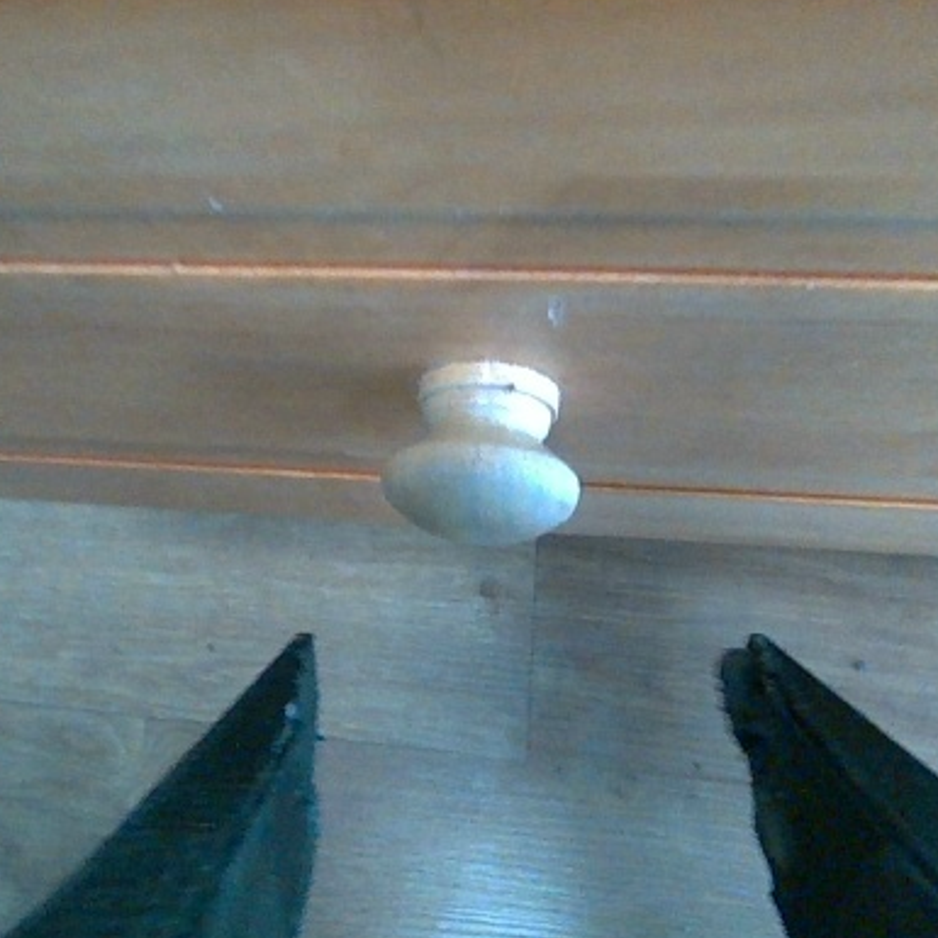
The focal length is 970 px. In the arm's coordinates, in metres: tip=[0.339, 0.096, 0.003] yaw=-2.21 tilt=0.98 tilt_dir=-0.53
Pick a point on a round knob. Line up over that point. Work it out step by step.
Round knob: pixel (483, 483)
Going straight down, the gripper lands at: (580, 846)
Error right in the image ≈ -0.002 m
Error up in the image ≈ 0.015 m
Image right, in the arm's axes = (cos(yaw), sin(yaw)) = (cos(-2.21), sin(-2.21)) = (-0.597, -0.803)
Image up, in the arm's axes = (-sin(yaw), cos(yaw)) = (0.803, -0.597)
Move = error right × image right + error up × image up = -0.002 × (-0.597, -0.803) + 0.015 × (0.803, -0.597) = (0.013, -0.007) m
New position = tip + move = (0.339, 0.096) + (0.013, -0.007) = (0.352, 0.089) m
Distance to move = √(0.013² + (-0.007)²) = 0.015 m
Lined up to begin with (within 0.02 m)? 0.015 < 0.02, so yes
